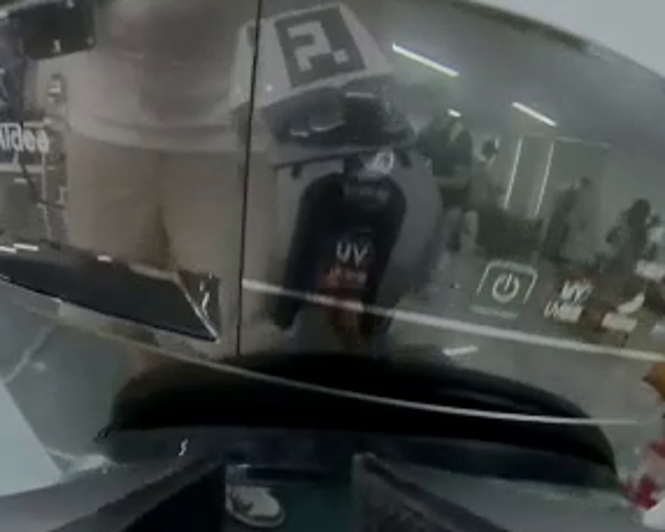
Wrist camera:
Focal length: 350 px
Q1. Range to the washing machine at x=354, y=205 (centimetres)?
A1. Roughly 12 centimetres.

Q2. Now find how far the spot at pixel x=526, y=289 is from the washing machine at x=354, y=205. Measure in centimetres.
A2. Around 7 centimetres, point to point.

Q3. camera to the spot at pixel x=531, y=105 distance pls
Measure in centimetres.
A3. Roughly 9 centimetres from the viewpoint.

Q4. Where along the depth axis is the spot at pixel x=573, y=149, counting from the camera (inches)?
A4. 4 inches.

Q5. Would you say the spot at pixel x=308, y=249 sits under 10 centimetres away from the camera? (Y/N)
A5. N.

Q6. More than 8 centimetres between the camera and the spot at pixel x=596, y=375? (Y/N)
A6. Y.

